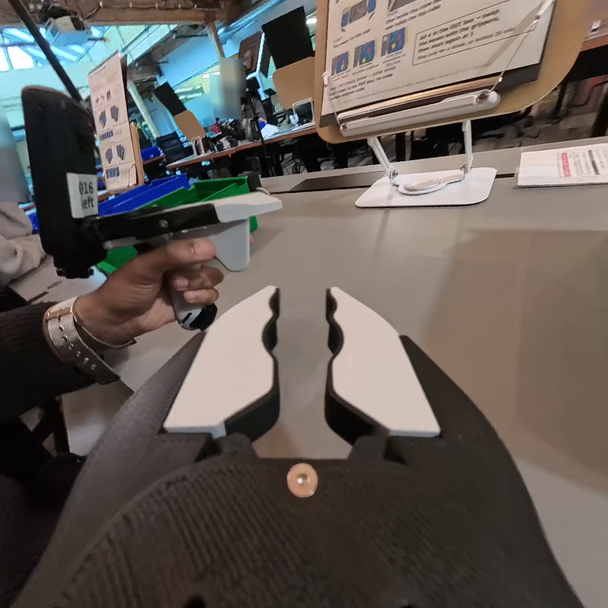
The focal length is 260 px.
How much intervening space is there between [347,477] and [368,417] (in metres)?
0.018

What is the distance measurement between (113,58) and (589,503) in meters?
1.547

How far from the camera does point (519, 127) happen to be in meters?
2.780

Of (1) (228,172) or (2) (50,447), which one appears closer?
(2) (50,447)

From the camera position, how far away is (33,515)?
19.7 centimetres

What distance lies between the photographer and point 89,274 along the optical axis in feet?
0.706

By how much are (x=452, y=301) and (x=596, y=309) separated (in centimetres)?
10.6

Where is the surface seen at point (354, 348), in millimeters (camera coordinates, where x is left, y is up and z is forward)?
(-18, -16, 89)

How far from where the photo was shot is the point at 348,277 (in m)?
0.340

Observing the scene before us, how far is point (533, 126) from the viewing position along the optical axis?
2799 millimetres

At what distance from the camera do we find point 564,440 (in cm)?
15.5

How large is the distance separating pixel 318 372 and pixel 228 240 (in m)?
0.142

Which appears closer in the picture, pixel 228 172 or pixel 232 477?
pixel 232 477

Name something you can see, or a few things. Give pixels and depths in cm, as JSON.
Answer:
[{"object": "tilted document stand", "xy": [424, 194], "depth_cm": 46.8}]

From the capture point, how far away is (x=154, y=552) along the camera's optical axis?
1.62 inches

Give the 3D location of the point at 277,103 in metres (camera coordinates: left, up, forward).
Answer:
(0.358, 2.687, 3.417)

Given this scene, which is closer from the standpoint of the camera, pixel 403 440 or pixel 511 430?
pixel 403 440

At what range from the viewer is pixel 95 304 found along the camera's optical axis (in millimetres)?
217
